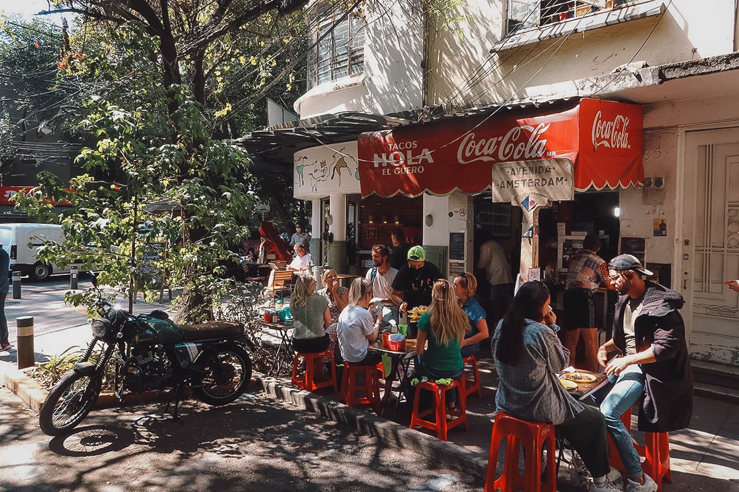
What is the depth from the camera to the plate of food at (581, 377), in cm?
431.2
